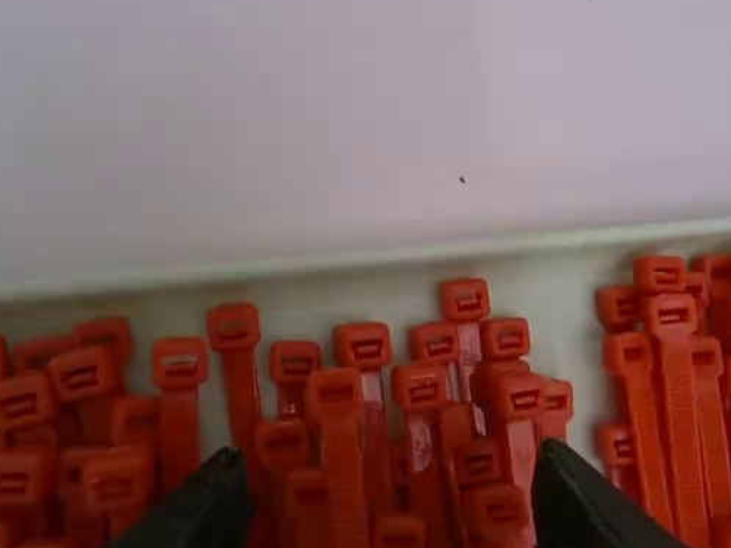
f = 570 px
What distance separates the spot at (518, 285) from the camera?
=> It's about 0.120 m away.
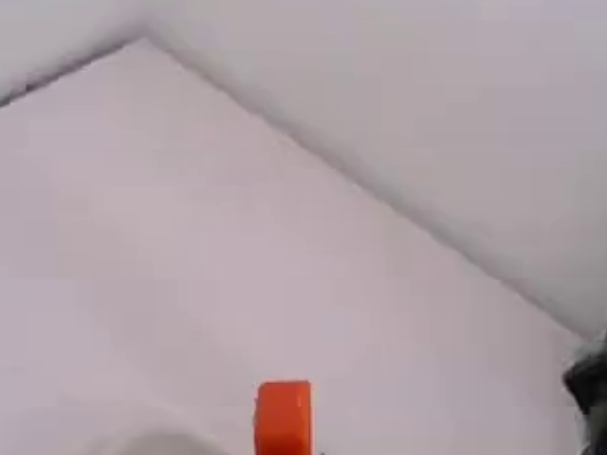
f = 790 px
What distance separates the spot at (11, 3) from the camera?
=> It's about 0.644 m away.
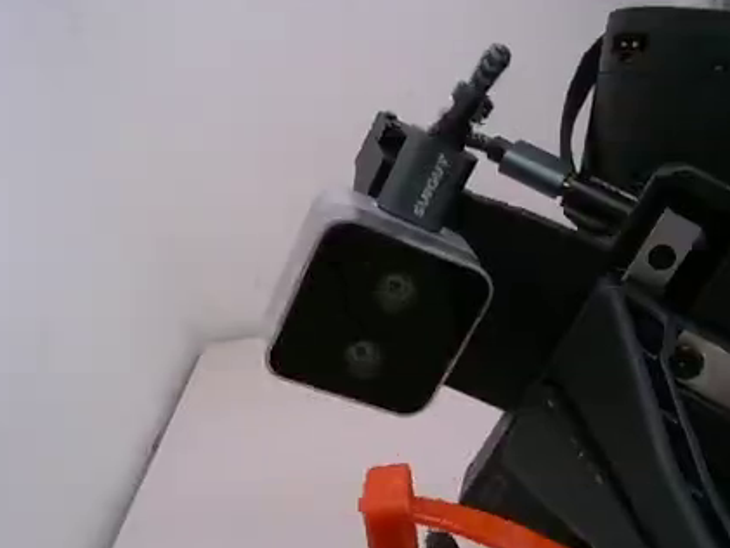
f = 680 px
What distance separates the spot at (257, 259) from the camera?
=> It's about 0.971 m away.
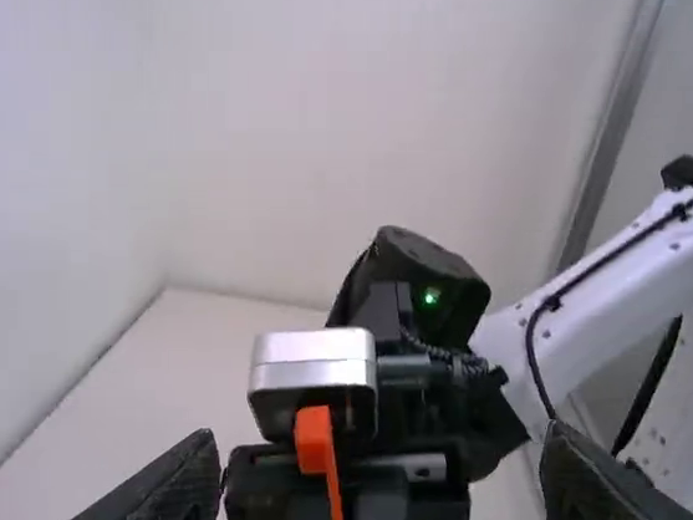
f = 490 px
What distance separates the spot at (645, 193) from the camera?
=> It's about 0.817 m away.
